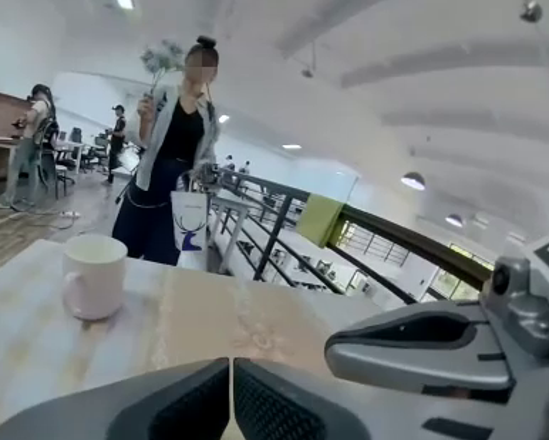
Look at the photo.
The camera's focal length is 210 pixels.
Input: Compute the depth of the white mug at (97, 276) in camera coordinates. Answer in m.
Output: About 0.177 m.
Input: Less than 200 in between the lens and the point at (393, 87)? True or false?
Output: true
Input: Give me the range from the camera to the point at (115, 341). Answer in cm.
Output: Maybe 17.8 cm.
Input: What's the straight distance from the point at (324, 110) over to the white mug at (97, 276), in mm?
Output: Estimated: 4930 mm.
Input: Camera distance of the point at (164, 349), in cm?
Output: The depth is 20.4 cm.
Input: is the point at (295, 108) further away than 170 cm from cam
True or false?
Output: true
